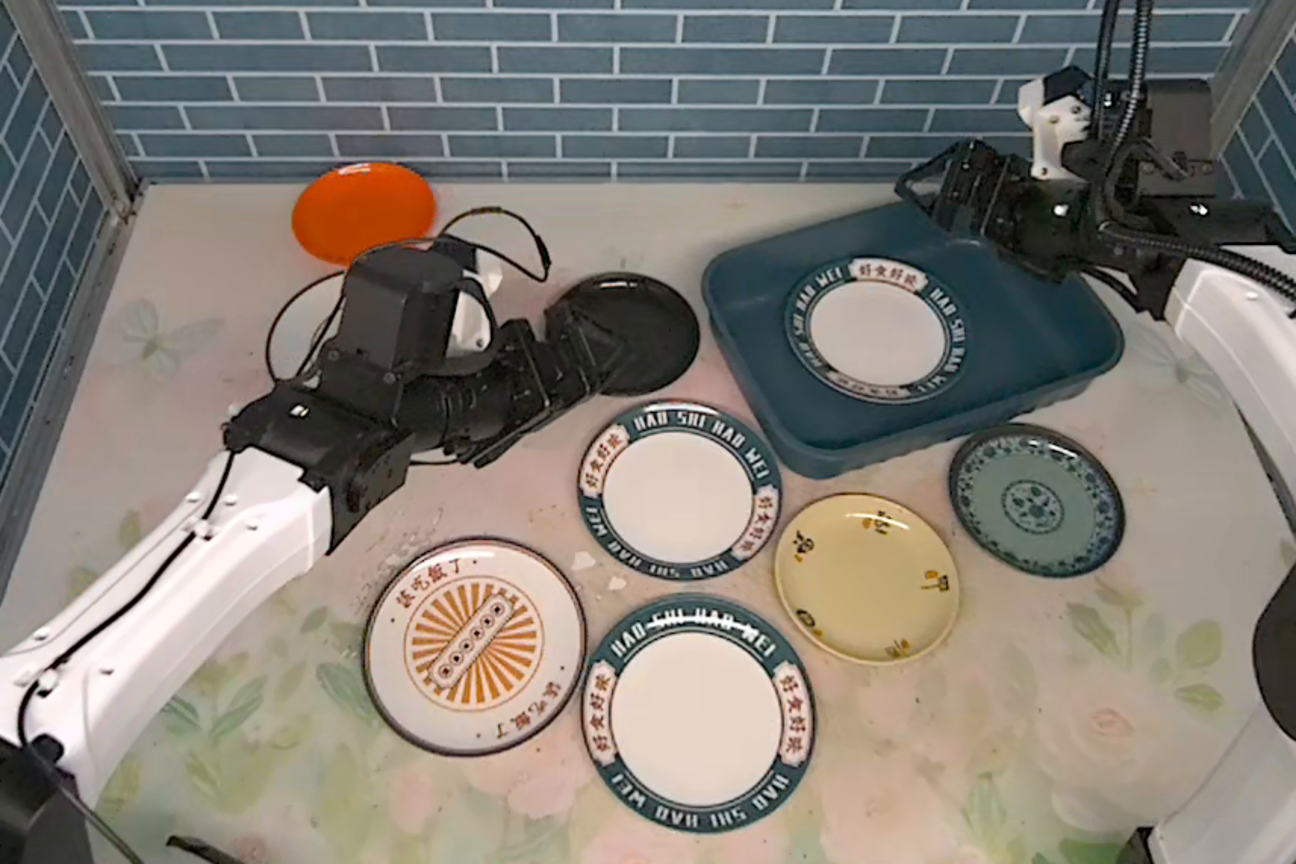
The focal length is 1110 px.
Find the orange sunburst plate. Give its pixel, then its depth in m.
(473, 643), 0.899 m
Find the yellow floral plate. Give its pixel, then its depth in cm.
(862, 575), 94.6 cm
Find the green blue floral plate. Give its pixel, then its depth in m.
(1039, 500), 0.993 m
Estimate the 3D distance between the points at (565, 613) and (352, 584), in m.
0.186
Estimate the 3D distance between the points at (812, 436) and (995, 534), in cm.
18.2
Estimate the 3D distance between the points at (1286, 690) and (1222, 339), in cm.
18.1
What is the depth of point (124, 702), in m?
0.466
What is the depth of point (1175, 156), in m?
0.692
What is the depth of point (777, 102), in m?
1.209
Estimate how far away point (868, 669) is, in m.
0.892
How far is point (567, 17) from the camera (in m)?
1.127
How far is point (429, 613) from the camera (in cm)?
92.1
